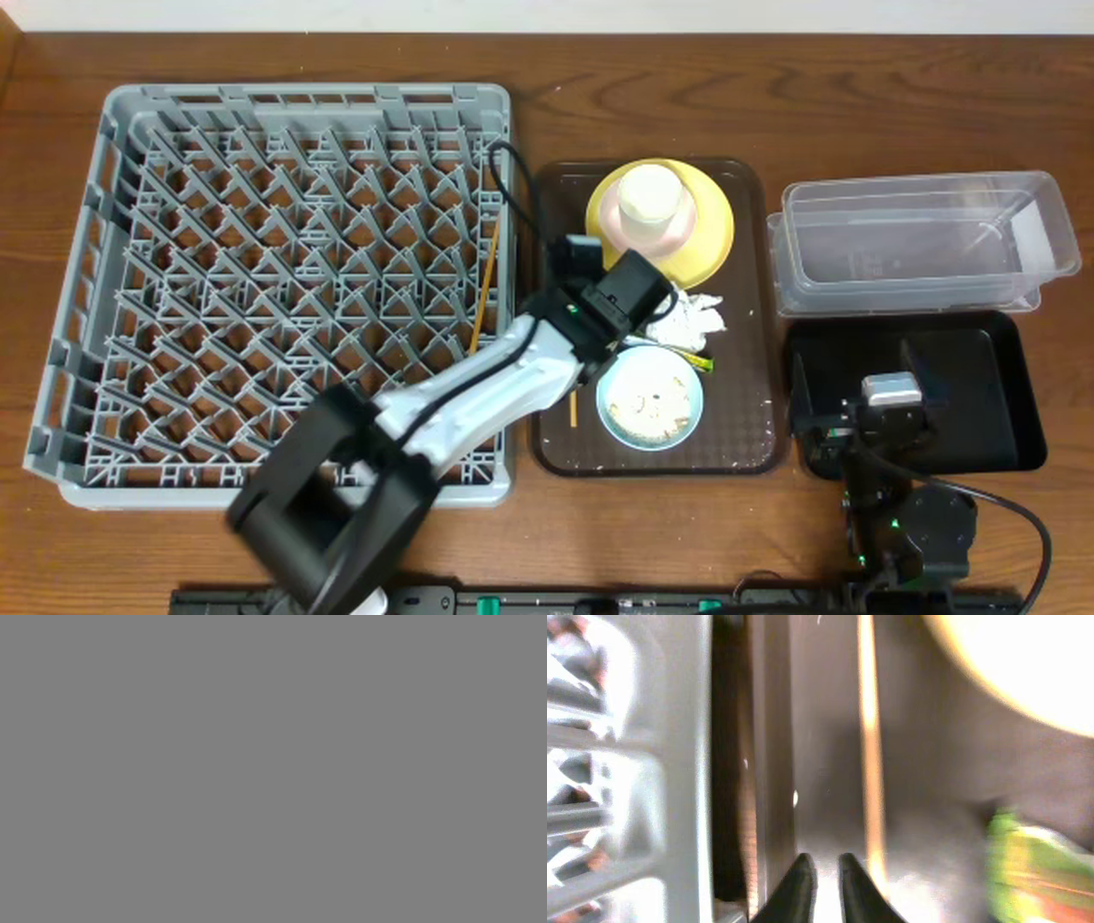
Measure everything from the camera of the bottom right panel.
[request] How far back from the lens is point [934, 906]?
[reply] Approximately 0.128 m.
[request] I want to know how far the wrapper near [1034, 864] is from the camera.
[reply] Around 0.114 m.
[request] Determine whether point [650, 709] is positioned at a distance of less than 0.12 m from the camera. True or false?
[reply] True.
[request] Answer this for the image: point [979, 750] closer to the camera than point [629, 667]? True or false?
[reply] False.
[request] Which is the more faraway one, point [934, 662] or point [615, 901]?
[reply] It's point [934, 662].
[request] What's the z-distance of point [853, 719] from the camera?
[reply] I'd say 0.137 m.
